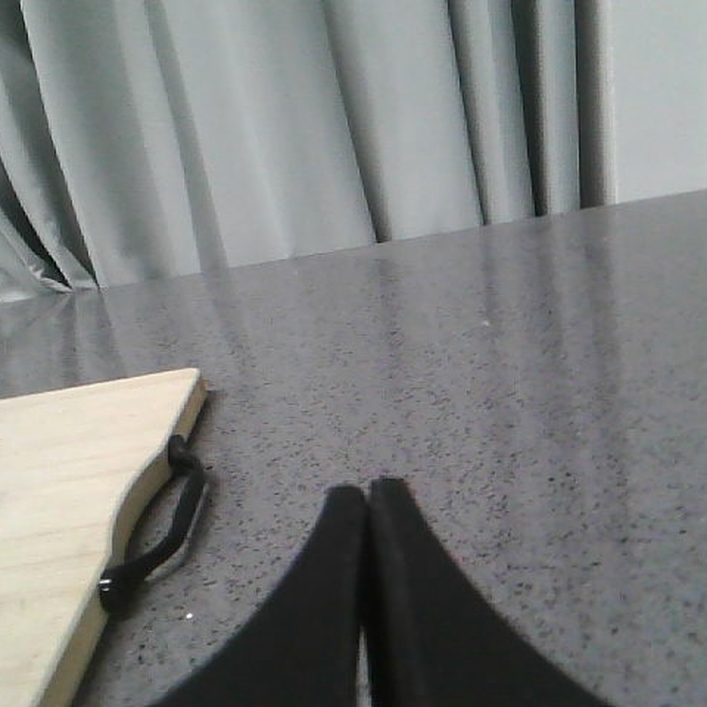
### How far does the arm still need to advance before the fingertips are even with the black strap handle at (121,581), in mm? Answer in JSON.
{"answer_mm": 116}

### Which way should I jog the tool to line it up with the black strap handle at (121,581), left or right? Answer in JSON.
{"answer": "left"}

